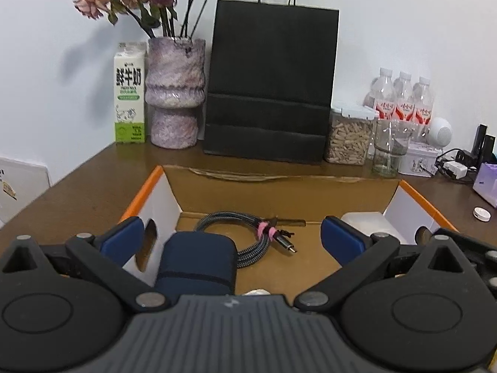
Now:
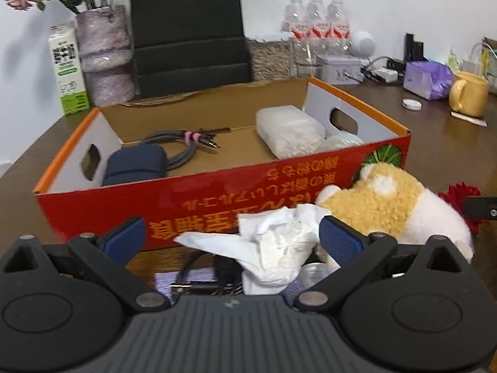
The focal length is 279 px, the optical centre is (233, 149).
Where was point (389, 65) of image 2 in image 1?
[459, 158]
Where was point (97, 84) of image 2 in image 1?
[158, 120]
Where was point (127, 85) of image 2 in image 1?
[192, 130]
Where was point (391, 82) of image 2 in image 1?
[460, 179]
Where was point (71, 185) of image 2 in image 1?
hidden
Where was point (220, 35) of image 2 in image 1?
[304, 100]
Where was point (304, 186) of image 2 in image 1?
hidden
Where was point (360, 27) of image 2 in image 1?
[440, 112]
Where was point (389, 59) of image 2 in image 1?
[459, 151]
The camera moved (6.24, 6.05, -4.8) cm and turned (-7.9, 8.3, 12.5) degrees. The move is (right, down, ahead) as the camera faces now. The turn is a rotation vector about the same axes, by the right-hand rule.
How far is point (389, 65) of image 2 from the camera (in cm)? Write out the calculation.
Same point in image 1: (459, 158)
Lens distortion: too large to triangulate
Depth ≈ 74.4 cm
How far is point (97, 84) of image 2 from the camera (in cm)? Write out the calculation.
Same point in image 1: (158, 120)
Lens distortion: too large to triangulate
Depth ≈ 60.8 cm
